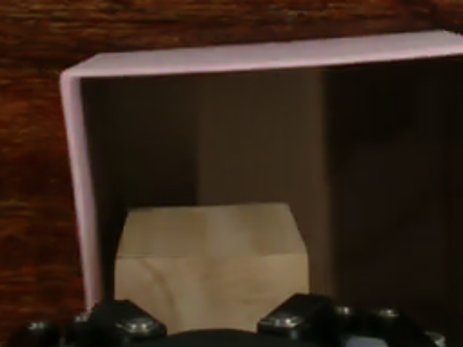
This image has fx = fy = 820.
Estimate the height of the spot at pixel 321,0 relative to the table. ~0.0 cm
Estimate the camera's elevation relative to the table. ~34.9 cm
